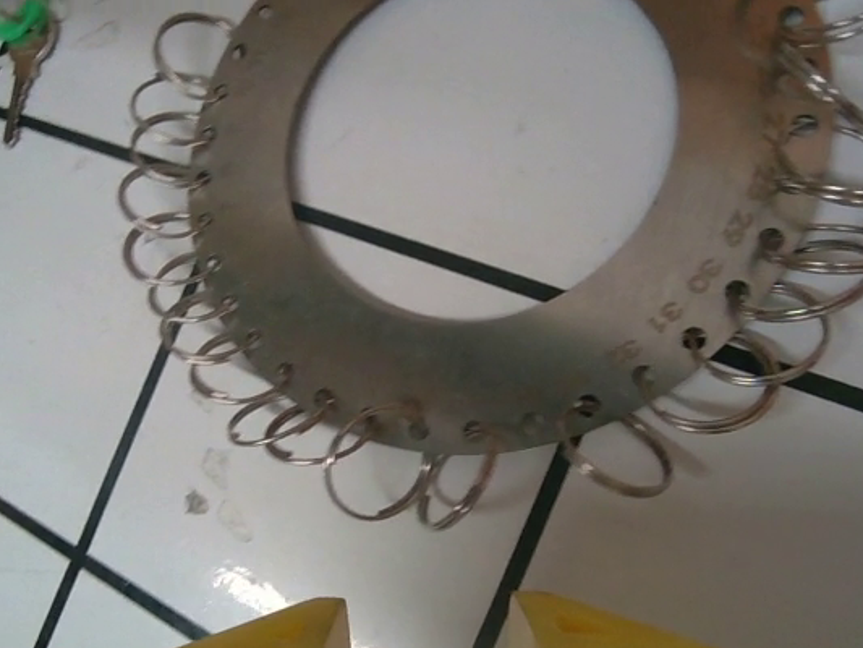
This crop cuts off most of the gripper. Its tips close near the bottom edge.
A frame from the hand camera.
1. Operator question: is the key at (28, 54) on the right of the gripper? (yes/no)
no
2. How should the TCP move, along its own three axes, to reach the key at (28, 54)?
left: 11.7 cm, up: 7.9 cm, forward: 14.4 cm
